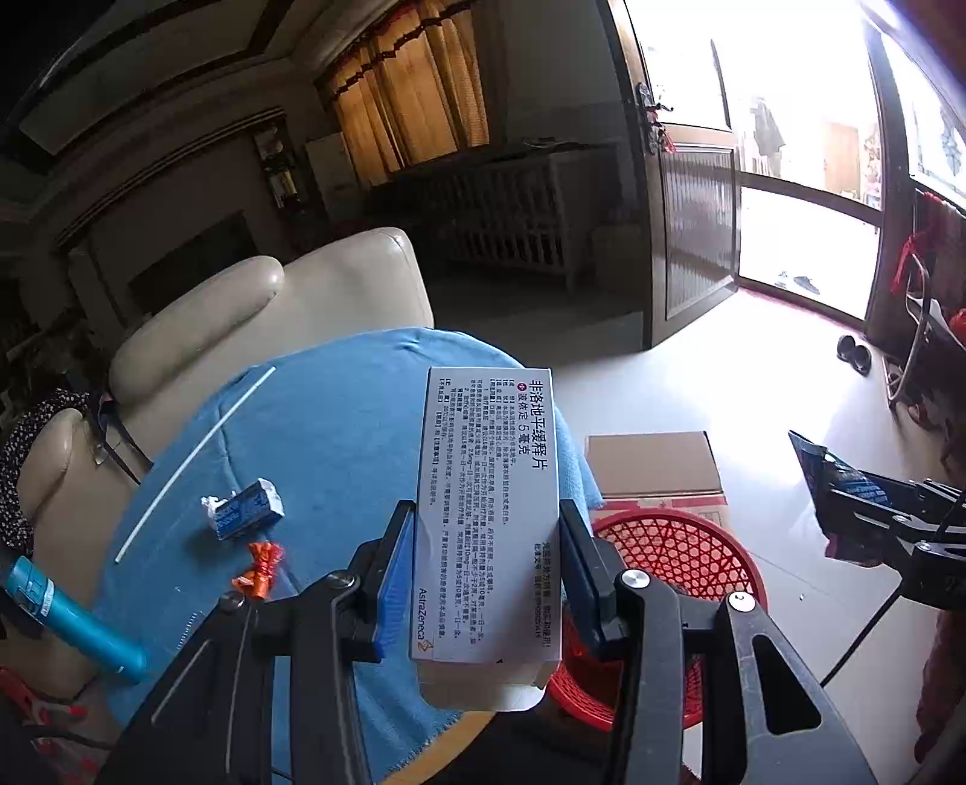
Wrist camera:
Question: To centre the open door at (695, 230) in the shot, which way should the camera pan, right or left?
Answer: Right

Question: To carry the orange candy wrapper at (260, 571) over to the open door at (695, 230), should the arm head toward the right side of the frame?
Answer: Yes

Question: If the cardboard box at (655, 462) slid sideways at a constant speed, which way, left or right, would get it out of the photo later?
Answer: Left

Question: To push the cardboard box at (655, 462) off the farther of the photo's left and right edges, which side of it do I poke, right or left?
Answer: Right

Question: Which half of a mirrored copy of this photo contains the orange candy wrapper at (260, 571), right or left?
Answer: Right

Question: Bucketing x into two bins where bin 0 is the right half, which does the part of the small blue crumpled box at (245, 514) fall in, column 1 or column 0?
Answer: Column 1

